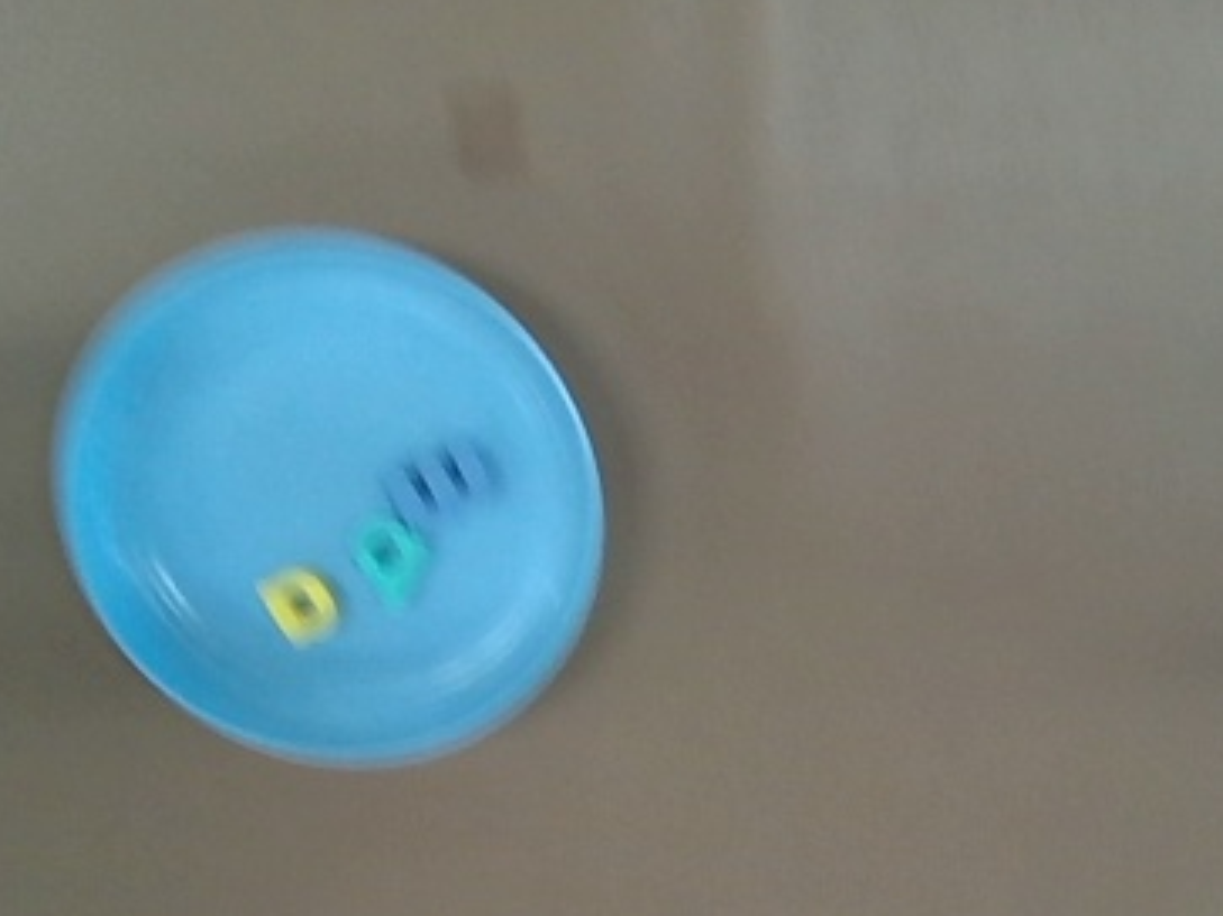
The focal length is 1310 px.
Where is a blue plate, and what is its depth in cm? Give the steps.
Location: (325, 476)
Edges: (129, 298), (529, 698)
Span in the image = √((529 - 129)² + (698 - 298)²) = 566 px
Real span ≈ 20.3 cm
Distance from the camera = focal length × real span / span in the image = 1310 × 20.3 / 566 = 47.0 cm
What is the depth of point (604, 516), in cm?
51.3
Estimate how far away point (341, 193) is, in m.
0.469
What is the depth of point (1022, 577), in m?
0.529
